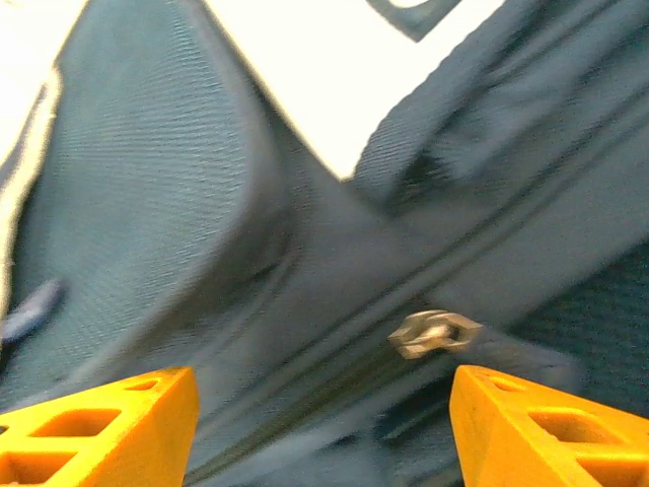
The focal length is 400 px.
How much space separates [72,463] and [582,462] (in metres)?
0.073

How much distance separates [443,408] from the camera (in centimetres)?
11.0

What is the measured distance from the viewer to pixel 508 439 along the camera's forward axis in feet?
0.221

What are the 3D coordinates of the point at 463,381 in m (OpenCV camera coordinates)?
(0.031, 0.031, 0.087)

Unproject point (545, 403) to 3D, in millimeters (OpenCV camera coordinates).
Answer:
(41, 30, 72)

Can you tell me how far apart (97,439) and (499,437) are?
6.7cm

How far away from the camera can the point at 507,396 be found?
75 millimetres

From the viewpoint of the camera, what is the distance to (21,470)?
0.060 metres

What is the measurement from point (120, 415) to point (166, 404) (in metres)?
0.010

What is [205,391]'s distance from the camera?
0.411 ft

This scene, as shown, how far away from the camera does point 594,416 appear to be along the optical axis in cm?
6.9

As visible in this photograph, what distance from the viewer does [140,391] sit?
77 mm

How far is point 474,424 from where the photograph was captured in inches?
3.21

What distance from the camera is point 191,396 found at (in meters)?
0.092

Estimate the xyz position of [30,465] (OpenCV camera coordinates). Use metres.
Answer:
(-0.044, 0.034, 0.060)
